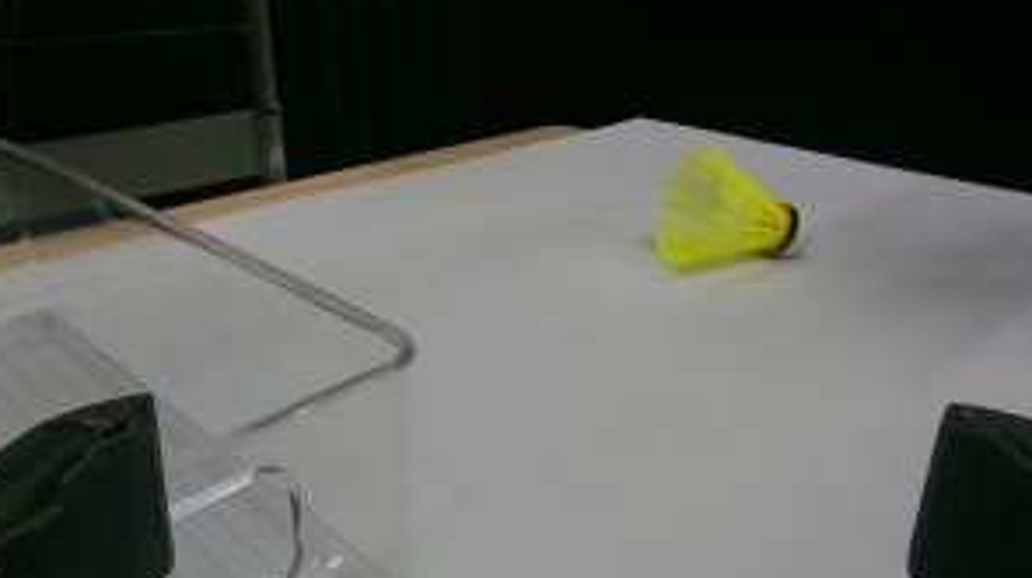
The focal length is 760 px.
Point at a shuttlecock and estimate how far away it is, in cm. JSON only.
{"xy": [722, 208], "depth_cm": 39.1}
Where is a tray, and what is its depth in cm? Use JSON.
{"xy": [306, 313], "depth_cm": 17.9}
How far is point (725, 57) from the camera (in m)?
0.945
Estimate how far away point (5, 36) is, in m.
1.518
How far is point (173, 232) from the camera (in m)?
0.216
